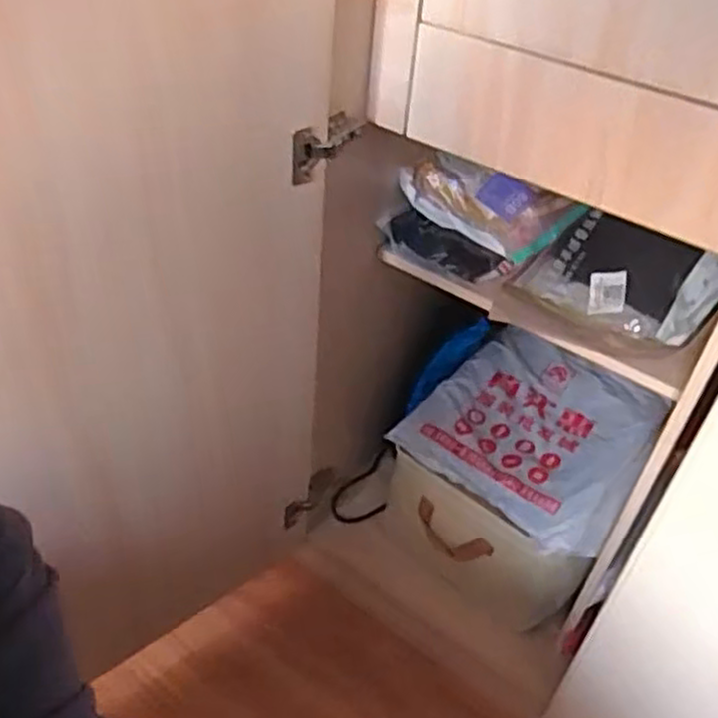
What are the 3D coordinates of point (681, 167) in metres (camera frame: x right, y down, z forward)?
(0.275, -0.164, 0.631)

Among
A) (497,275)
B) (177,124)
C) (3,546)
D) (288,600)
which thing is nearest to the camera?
(3,546)

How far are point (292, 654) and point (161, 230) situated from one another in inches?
28.34

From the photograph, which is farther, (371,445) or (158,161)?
(371,445)

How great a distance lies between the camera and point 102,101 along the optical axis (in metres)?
0.568

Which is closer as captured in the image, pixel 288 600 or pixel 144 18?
pixel 144 18

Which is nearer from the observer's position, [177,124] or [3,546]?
[3,546]

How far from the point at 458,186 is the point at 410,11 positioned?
24.2cm

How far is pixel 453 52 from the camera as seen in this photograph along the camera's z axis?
703 mm

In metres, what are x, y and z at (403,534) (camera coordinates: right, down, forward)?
(0.069, 0.271, 1.145)

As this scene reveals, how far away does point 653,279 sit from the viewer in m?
0.850

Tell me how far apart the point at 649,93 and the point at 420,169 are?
0.331m

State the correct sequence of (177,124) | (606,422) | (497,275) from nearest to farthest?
(177,124), (497,275), (606,422)

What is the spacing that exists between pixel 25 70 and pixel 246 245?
264mm

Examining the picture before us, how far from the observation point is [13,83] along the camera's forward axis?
1.784 feet

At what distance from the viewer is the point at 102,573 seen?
873 millimetres

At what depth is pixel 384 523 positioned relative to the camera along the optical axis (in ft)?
3.821

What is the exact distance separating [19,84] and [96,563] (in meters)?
0.546

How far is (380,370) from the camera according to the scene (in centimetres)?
116.2

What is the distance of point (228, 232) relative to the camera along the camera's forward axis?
725mm

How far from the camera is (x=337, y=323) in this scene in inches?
43.23

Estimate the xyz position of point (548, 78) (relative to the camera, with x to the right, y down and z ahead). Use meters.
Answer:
(0.167, -0.247, 0.652)

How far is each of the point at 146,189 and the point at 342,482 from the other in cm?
69.6
